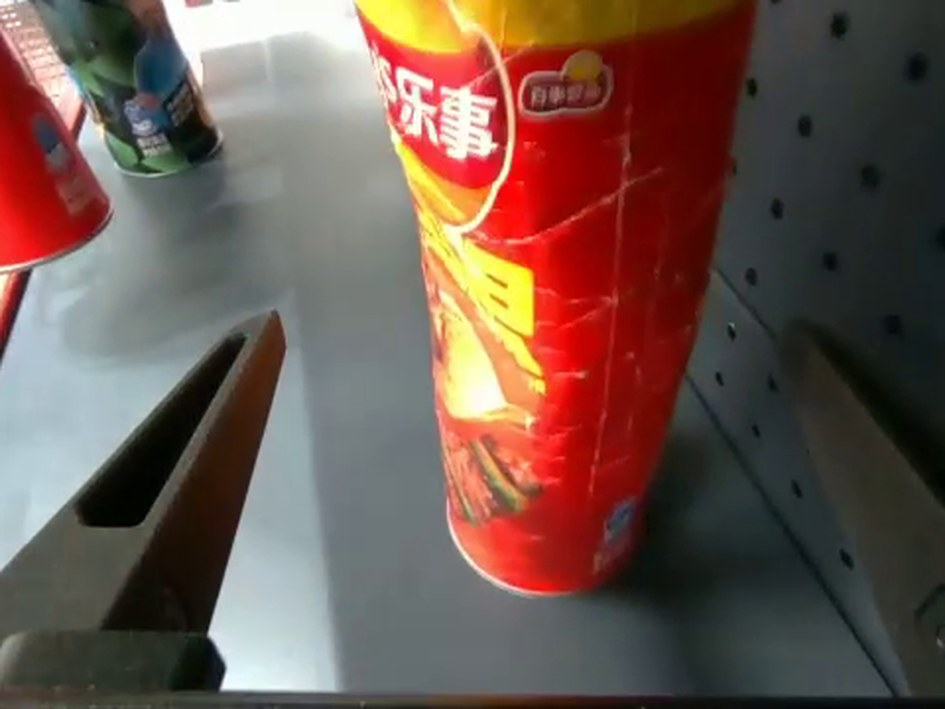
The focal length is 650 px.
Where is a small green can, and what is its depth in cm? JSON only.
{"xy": [148, 89], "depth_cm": 36.0}
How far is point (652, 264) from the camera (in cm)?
10.9
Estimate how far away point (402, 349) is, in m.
0.30
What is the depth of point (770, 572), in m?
0.22
